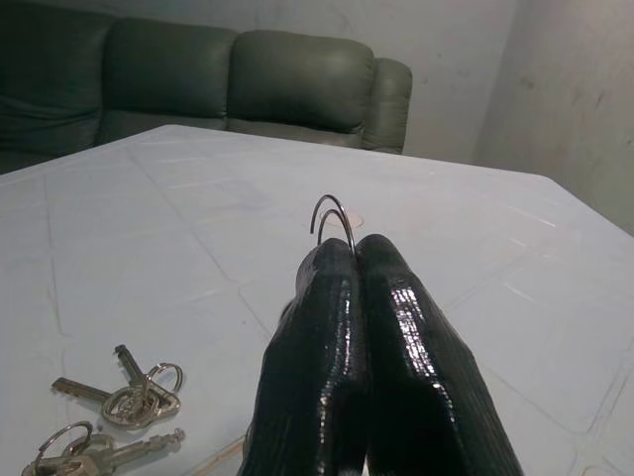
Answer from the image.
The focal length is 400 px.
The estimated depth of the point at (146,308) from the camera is 25.2 cm.
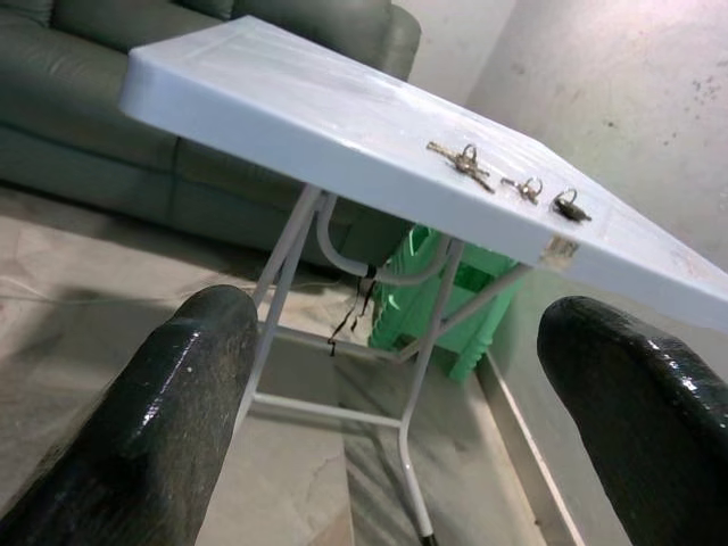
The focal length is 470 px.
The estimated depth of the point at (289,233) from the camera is 76.3 cm.
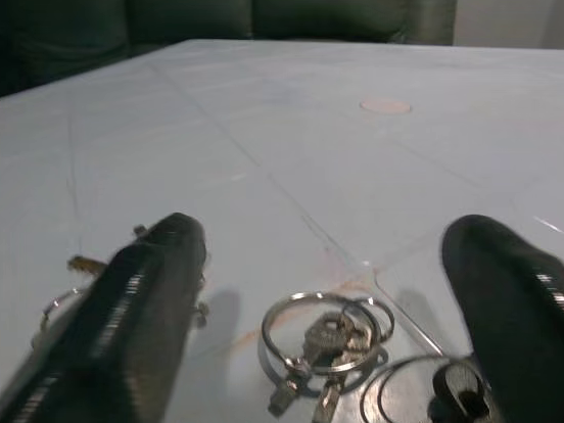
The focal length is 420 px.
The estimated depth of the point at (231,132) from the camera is 32.4 cm.
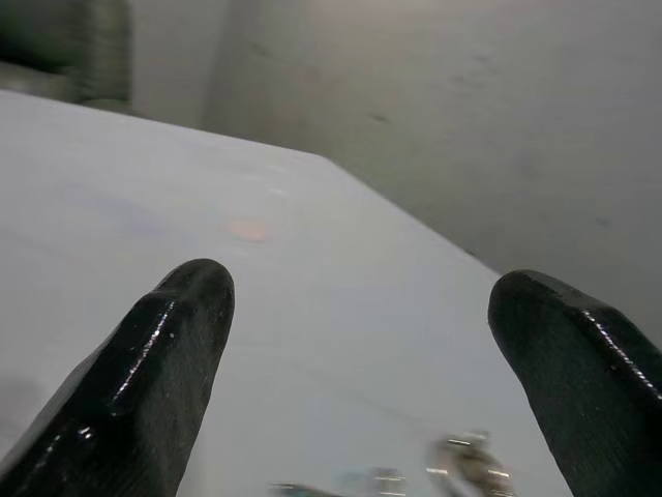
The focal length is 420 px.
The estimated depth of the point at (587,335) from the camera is 7.1 cm.
